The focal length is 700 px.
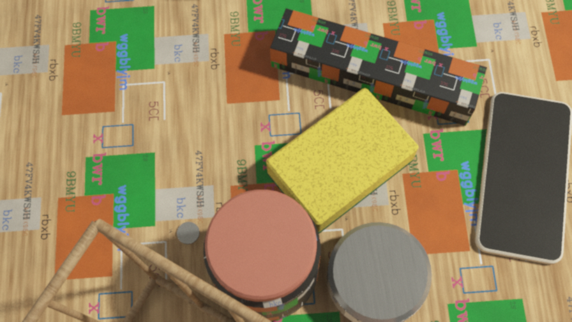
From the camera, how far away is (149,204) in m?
0.63

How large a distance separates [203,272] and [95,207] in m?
0.12

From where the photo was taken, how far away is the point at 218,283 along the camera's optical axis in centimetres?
51.8

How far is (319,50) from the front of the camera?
63.7cm

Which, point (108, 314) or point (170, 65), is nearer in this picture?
point (108, 314)

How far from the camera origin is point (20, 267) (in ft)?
2.02

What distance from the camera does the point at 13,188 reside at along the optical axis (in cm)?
63.9

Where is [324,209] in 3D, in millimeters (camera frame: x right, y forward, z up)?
(32, 590, -41)

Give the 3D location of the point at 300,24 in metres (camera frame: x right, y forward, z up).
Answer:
(0.013, 0.646, 0.126)

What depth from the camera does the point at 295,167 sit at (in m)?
0.60

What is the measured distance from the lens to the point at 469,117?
632mm

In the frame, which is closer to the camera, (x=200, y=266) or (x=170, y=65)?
(x=200, y=266)

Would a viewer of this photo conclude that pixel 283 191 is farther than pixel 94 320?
Yes

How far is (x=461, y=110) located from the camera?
2.052ft

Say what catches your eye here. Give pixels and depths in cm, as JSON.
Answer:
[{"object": "phone", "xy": [525, 178], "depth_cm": 62.4}, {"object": "jar", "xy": [263, 252], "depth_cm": 50.7}, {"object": "box", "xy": [377, 66], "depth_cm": 63.0}, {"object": "sponge", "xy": [342, 159], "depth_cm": 60.5}]

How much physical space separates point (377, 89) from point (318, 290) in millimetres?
190

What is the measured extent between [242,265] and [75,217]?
0.663 ft

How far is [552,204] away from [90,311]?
1.351ft
